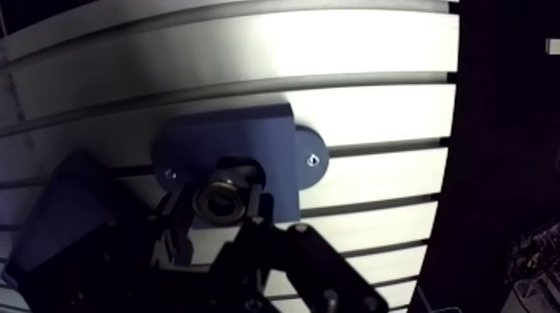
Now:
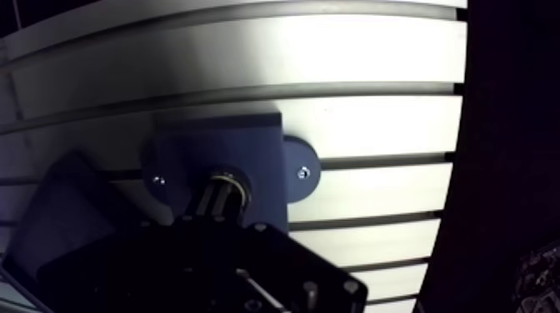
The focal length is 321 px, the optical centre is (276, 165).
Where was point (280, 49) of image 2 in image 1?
[284, 43]
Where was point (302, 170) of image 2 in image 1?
[312, 157]
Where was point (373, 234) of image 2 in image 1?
[375, 218]
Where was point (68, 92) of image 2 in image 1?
[72, 91]
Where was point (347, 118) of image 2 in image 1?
[349, 108]
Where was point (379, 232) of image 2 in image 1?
[381, 216]
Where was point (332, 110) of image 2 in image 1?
[334, 100]
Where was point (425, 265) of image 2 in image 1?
[424, 246]
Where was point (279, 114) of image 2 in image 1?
[288, 105]
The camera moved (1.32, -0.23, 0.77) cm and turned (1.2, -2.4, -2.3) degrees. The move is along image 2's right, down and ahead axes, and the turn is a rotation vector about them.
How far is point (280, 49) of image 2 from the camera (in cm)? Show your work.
In image 1: (284, 43)
Lens distortion: too large to triangulate
Depth ≈ 17.5 cm
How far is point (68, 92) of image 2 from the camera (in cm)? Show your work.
In image 1: (72, 91)
Lens distortion: too large to triangulate
Depth ≈ 18.5 cm
